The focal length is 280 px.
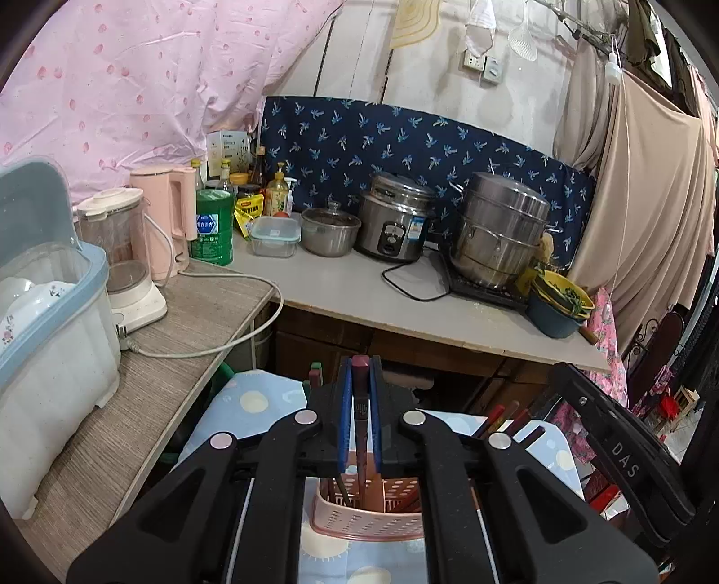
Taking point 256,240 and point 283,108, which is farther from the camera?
point 283,108

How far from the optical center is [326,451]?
0.225ft

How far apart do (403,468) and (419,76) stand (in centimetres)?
125.4

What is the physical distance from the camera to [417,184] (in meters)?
0.819

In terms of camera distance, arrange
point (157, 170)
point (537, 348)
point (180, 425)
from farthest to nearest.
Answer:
point (537, 348) → point (157, 170) → point (180, 425)

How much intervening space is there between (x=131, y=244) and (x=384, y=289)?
1.998ft

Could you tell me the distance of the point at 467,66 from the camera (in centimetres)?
80.0

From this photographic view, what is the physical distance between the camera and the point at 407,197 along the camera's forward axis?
786 mm

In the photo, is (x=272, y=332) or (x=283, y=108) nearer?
(x=272, y=332)

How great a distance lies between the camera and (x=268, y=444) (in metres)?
0.066

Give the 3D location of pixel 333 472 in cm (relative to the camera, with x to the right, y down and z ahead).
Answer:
(-0.8, 5.2, 6.6)

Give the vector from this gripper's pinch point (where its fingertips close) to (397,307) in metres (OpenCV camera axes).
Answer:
(0.091, 0.005, 0.537)

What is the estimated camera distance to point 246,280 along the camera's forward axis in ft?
1.907

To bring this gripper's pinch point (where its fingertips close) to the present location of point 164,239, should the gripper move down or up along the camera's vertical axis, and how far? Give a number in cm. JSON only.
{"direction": "up", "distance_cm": 14.1}

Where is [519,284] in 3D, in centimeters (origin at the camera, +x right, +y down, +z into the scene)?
(55.2, -2.5, 84.9)

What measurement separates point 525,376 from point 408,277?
1.722 ft

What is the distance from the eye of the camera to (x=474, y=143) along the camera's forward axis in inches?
34.59

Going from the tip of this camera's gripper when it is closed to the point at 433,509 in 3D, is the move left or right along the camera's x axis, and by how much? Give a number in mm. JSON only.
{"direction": "right", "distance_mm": 16}

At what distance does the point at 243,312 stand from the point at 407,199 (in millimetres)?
565

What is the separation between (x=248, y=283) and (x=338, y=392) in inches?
21.26

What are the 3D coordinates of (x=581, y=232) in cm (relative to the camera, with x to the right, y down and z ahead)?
(92.7, -24.9, 86.7)

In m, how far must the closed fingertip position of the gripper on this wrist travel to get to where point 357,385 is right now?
0.019

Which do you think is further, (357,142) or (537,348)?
(357,142)

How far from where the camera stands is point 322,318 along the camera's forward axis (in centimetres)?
75.1

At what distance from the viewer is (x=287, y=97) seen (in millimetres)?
883

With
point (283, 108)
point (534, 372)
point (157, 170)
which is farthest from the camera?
point (283, 108)

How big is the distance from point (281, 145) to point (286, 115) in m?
0.135
